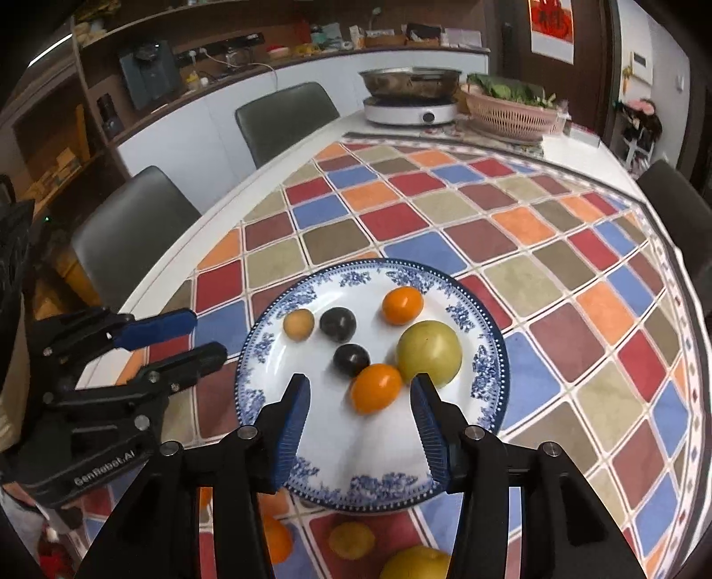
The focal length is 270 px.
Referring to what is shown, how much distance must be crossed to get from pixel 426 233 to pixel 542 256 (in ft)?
0.456

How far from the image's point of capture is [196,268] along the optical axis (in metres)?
0.328

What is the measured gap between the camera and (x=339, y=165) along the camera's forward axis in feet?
1.471

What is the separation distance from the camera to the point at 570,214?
298 mm

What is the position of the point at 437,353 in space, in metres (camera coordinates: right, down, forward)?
(0.049, 0.030, 0.170)

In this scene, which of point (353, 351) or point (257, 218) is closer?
point (353, 351)

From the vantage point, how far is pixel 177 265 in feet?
1.139

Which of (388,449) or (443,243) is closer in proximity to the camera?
(388,449)

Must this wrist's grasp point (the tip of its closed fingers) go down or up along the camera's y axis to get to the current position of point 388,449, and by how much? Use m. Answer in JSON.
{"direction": "down", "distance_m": 0.061}

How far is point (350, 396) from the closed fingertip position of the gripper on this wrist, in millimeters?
60

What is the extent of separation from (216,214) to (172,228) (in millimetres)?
356

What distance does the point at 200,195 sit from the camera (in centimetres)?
83.6

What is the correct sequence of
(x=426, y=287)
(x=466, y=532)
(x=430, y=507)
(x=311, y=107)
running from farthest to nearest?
(x=311, y=107) → (x=426, y=287) → (x=430, y=507) → (x=466, y=532)

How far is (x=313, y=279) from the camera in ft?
0.863

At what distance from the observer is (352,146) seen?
50.7 centimetres

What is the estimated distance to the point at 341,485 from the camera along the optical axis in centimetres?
15.2

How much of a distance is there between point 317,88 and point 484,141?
2.023 ft

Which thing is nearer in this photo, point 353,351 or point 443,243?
point 353,351

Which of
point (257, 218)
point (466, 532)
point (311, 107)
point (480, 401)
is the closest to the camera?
point (466, 532)

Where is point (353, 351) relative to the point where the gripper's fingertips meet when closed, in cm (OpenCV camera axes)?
(-0.6, -0.5, 6.5)

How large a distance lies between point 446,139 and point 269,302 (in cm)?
49.7

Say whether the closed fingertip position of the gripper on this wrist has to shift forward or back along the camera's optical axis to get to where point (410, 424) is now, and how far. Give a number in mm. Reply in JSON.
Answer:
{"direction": "forward", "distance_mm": 49}

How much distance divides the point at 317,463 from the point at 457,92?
77.4 centimetres

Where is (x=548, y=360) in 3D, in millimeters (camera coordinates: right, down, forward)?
(158, 45, 190)

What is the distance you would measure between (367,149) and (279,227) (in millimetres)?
274

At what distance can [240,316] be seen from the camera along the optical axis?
266 millimetres

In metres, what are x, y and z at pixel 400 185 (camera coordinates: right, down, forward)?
(0.059, -0.180, 0.375)
